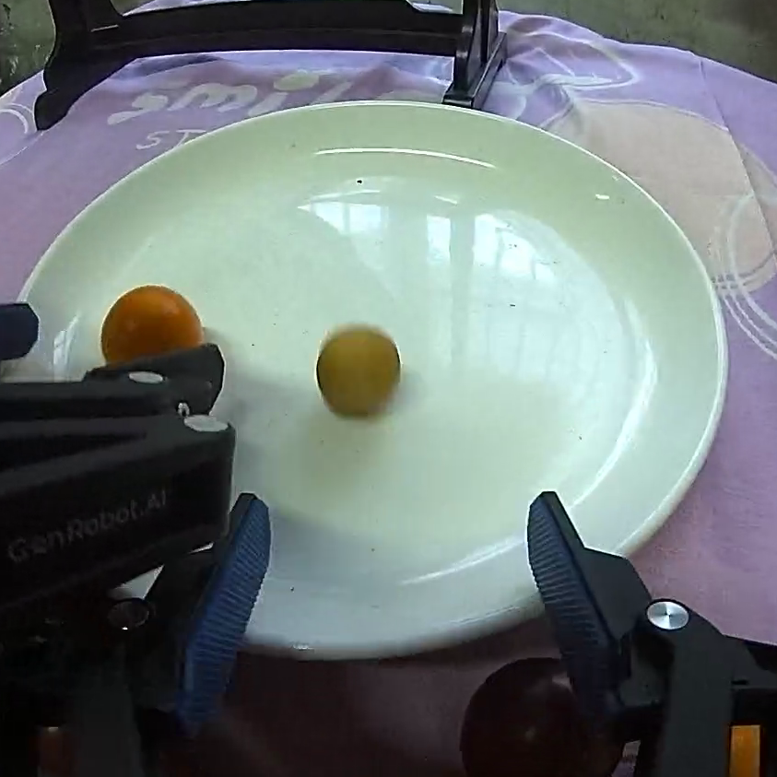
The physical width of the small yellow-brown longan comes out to 2.6 cm.
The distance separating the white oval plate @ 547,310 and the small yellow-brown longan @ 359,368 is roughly 8.1 cm.
